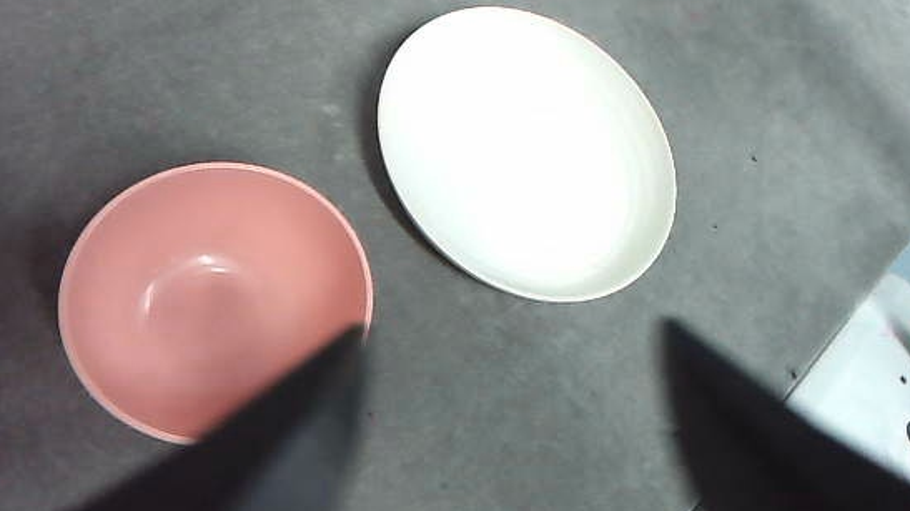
**Question:** Fingertip proximity: the white plate located at (528, 150) or the red bowl located at (217, 272)?
**Answer:** The red bowl.

